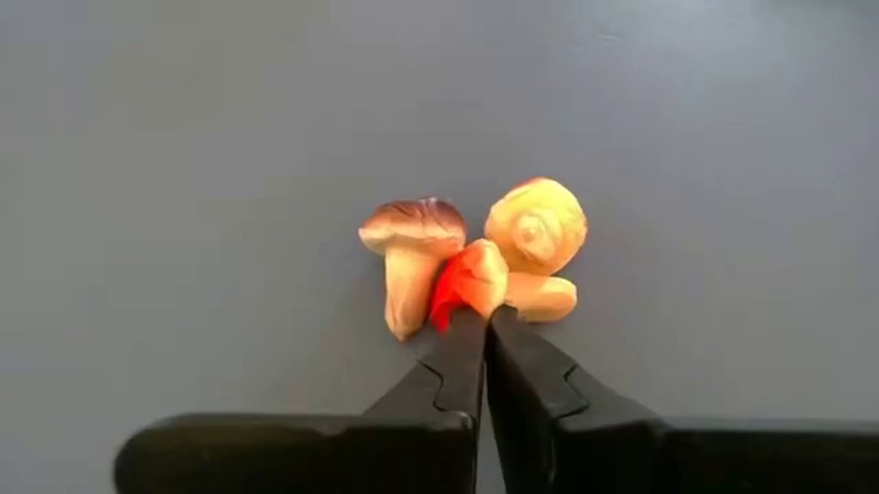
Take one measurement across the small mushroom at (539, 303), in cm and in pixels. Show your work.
True size ≈ 1.2 cm
Edge pixels: (537, 321), (543, 276)
Size in the image = sqrt((543 - 537)^2 + (321 - 276)^2) = 45 px
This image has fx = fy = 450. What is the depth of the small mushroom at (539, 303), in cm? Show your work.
Distance = focal length * true size / size in the image = 450 * 1.2 / 45 = 12.0 cm
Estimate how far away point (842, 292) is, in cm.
12.7
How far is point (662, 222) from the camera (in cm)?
13.9
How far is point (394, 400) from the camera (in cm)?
6.2
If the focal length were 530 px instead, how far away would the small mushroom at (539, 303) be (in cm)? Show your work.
Distance = focal length * true size / size in the image = 530 * 1.2 / 45 = 14.1 cm
